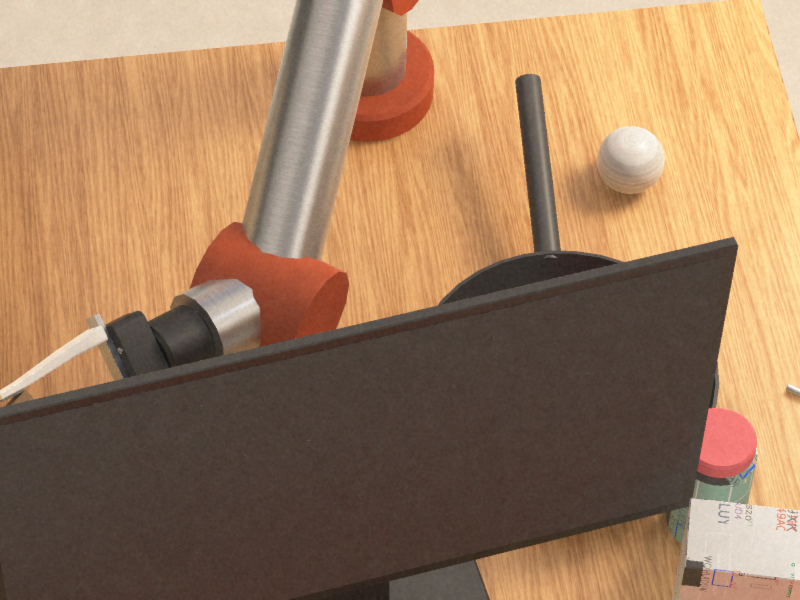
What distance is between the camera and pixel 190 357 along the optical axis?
2172mm

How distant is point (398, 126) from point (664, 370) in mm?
551

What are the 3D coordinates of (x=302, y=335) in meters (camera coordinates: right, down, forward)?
(-0.074, 0.027, 2.202)

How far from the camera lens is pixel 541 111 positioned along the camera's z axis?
240.0 cm

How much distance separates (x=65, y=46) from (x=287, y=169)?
1321mm

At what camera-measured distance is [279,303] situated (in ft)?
7.19

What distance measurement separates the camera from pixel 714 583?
2.05 metres

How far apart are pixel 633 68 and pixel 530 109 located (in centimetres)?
15.9

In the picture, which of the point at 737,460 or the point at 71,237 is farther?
the point at 71,237

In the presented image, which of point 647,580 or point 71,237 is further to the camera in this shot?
point 71,237

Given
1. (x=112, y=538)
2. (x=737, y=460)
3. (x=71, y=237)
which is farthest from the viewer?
(x=71, y=237)

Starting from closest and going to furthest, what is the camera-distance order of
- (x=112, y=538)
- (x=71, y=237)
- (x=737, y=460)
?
(x=112, y=538)
(x=737, y=460)
(x=71, y=237)

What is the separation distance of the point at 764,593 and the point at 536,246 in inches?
16.35

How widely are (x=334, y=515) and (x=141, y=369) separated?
240 millimetres

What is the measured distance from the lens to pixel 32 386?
2308 mm

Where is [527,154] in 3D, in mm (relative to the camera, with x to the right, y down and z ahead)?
(105, -120, 2384)

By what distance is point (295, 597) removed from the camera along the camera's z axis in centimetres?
206.7

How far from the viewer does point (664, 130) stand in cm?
247.6

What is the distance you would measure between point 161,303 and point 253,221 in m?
0.17

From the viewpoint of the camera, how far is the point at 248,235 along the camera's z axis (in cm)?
222.4

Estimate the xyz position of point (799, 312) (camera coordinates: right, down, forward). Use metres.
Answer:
(0.327, 0.010, 2.364)

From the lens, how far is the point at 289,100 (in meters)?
2.23

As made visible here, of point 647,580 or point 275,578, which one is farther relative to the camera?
point 647,580
